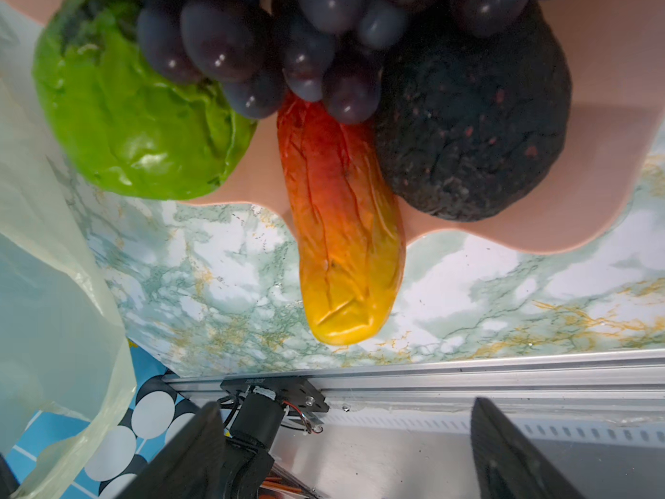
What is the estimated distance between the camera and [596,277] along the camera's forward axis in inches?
7.35

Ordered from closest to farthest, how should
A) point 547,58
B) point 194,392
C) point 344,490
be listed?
point 547,58 < point 194,392 < point 344,490

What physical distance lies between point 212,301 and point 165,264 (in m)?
0.064

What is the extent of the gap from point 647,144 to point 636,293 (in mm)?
139

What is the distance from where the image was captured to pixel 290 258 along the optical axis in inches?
10.97

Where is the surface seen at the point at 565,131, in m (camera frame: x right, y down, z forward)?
(0.065, -0.031, 0.086)

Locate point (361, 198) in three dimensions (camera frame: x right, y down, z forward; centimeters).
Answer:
(1.1, -1.7, 11.4)

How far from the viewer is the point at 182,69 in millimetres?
85

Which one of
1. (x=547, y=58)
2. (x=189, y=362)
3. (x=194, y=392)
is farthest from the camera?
(x=194, y=392)

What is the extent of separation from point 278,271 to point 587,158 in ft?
0.790

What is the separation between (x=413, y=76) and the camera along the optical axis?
87 millimetres

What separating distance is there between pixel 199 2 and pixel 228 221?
0.708 feet

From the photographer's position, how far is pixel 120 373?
9.76 inches

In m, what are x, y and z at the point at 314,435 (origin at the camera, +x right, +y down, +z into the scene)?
(-0.029, 0.298, 0.566)

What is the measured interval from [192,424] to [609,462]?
40.6 cm

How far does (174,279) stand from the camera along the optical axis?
381 millimetres

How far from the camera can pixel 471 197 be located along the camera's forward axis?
90 millimetres

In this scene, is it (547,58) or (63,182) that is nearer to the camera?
(547,58)

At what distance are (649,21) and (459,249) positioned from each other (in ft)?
0.457

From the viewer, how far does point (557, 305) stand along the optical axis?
0.210 meters

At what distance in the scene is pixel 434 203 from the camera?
97mm

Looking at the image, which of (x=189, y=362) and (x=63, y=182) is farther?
(x=189, y=362)

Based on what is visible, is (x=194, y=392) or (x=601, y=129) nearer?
(x=601, y=129)
